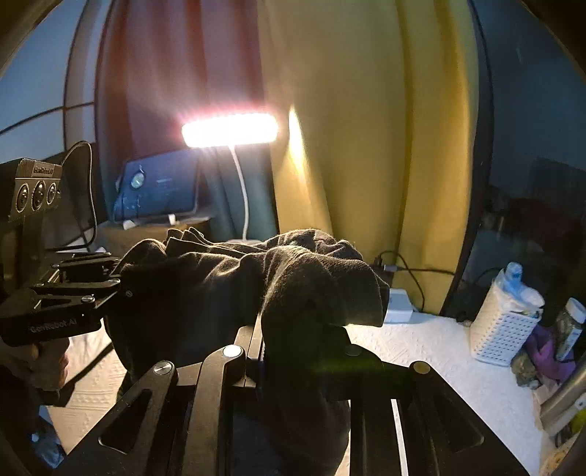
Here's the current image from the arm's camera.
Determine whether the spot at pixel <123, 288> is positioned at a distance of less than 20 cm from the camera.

yes

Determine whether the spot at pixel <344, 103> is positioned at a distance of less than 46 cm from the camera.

yes

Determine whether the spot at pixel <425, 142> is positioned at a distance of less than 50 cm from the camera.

yes

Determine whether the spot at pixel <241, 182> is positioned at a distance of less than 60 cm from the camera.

yes

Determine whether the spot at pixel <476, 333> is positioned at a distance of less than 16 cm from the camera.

no

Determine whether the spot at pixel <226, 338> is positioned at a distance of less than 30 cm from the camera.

yes

